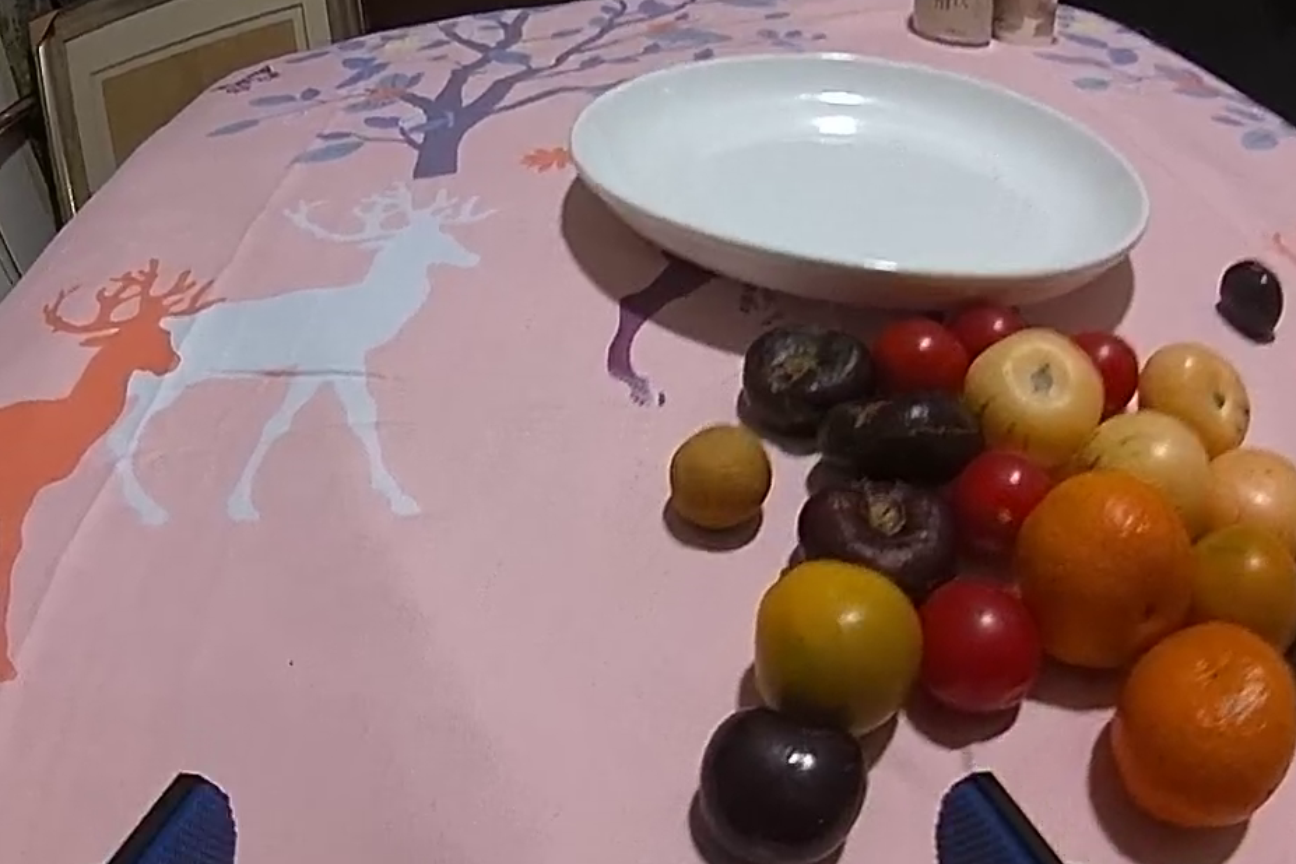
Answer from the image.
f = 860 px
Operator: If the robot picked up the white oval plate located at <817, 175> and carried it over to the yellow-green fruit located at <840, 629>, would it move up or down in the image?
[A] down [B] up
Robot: A
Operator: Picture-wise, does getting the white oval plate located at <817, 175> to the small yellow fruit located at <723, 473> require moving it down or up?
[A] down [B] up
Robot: A
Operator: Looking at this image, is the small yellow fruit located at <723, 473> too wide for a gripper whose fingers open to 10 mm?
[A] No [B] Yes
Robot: B
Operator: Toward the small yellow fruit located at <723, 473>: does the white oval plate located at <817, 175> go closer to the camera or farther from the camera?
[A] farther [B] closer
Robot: B
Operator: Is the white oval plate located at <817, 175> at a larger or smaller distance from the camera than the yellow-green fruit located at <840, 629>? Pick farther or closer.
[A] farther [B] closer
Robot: A
